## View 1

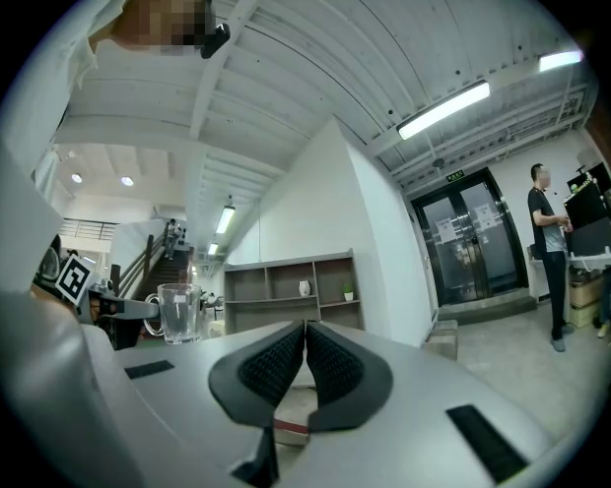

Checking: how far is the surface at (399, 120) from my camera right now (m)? 1.43
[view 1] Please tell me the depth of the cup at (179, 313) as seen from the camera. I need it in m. 0.21
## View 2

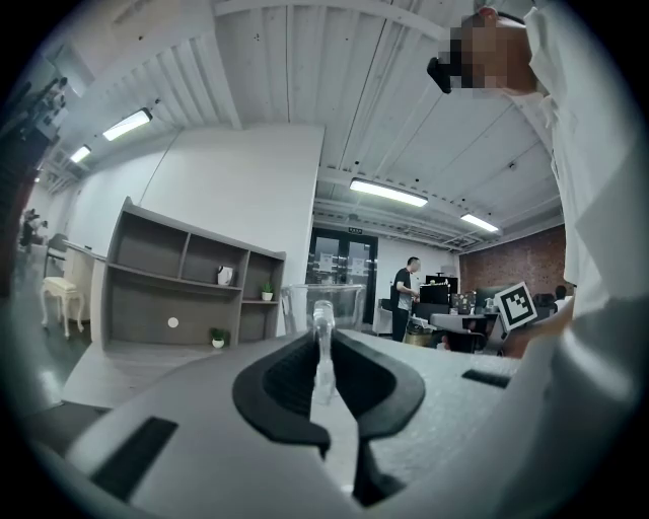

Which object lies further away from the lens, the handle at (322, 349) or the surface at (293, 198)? surface at (293, 198)
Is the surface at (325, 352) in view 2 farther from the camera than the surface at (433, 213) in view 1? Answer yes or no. No
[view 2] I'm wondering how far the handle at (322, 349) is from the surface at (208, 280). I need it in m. 0.86
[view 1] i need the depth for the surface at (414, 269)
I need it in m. 1.42
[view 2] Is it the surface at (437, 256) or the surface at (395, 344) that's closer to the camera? surface at (395, 344)
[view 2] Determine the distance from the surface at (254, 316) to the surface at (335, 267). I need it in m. 3.21
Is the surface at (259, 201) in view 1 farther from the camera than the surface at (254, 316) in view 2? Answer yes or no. Yes
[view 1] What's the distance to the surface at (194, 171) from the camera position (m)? 1.69
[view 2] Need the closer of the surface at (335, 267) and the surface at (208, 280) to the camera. surface at (208, 280)
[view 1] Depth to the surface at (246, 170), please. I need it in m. 2.11
